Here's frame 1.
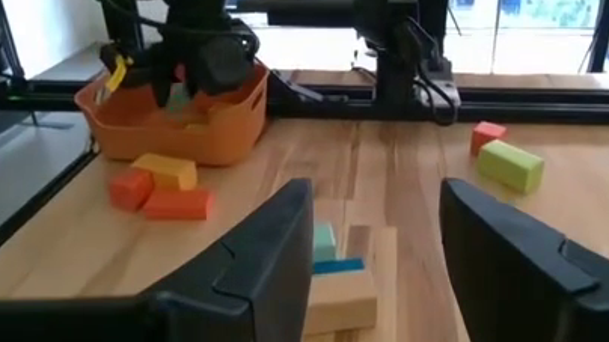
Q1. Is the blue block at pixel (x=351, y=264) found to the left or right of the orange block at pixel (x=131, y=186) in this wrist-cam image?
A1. Right

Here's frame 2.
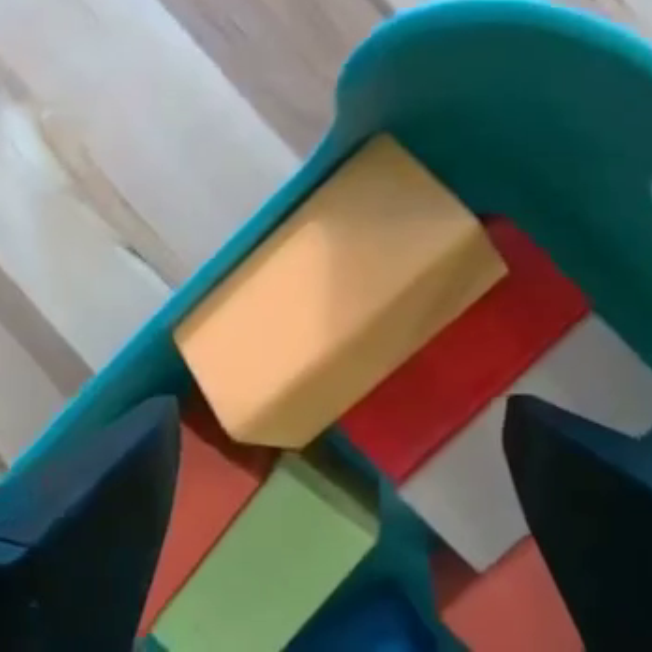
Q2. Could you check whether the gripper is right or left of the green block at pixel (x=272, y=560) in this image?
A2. Right

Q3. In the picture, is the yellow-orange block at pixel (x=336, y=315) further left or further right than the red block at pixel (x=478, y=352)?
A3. Left

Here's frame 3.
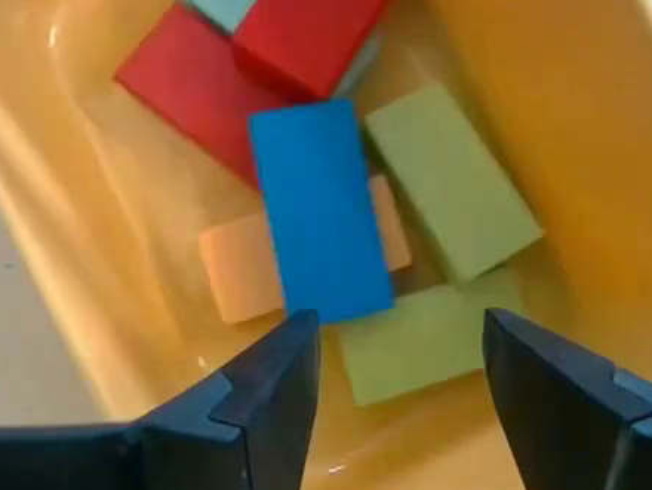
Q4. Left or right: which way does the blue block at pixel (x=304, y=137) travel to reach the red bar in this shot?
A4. Left

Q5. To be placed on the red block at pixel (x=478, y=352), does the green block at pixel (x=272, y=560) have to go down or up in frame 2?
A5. Up

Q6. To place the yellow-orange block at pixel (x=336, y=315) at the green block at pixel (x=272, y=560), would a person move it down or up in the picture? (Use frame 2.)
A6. Down

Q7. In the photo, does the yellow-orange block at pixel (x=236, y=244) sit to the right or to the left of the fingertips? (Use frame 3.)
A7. Left

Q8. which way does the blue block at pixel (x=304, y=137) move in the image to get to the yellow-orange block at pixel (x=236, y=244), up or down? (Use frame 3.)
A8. Down

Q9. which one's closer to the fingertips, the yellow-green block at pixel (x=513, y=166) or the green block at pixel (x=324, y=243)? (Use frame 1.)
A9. The green block

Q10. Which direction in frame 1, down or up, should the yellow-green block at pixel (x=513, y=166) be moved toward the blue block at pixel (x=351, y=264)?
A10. Down

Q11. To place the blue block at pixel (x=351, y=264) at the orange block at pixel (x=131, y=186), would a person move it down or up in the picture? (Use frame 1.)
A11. Up

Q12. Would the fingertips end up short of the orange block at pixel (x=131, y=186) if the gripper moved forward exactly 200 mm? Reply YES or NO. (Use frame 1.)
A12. YES

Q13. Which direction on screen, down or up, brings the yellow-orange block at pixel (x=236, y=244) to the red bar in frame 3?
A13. Up

